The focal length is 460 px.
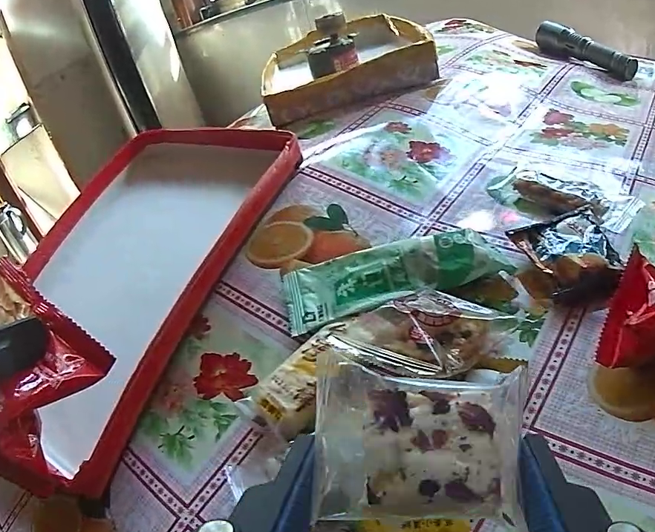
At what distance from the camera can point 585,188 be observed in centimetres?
27.8

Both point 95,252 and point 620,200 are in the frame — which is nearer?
point 620,200

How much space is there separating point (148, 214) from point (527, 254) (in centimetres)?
30.0

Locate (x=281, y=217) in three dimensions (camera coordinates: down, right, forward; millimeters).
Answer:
(-37, -35, 338)

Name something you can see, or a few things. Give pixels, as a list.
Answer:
- clear nougat packet (414, 444)

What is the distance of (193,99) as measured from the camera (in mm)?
1948

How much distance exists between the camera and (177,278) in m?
0.31

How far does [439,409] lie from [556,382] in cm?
13.4

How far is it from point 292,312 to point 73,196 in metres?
2.09

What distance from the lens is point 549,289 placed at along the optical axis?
0.24 meters

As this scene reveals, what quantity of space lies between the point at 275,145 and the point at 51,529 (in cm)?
32.4

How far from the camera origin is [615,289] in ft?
0.74

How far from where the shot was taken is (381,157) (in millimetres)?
372

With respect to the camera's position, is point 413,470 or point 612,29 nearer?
point 413,470

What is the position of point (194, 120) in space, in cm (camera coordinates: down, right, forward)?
(-67.5, -62.7, 198.4)

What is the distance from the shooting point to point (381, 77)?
433mm

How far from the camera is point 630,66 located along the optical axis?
0.45m

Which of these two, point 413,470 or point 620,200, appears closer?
point 413,470
